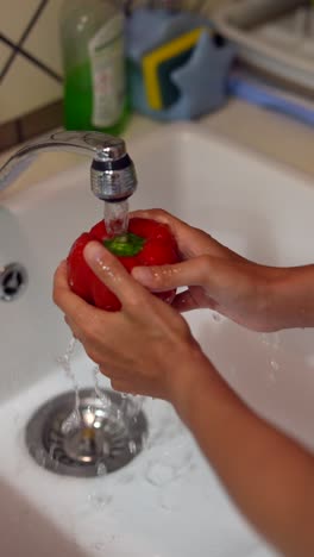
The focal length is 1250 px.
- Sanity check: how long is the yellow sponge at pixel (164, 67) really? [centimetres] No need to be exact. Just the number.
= 9
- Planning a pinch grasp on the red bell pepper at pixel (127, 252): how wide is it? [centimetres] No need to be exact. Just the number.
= 8
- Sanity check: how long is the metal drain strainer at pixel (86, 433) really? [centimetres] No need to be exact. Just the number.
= 11
